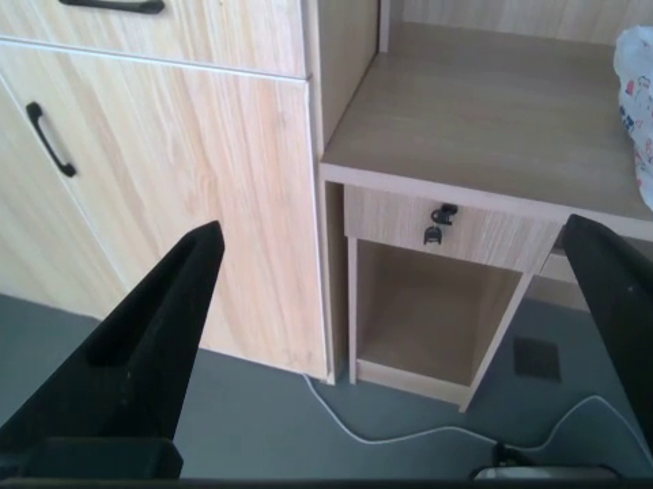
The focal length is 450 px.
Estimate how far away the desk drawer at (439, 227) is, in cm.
59.5
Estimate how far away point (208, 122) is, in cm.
54.1
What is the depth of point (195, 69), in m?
0.491
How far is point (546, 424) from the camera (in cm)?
98.7
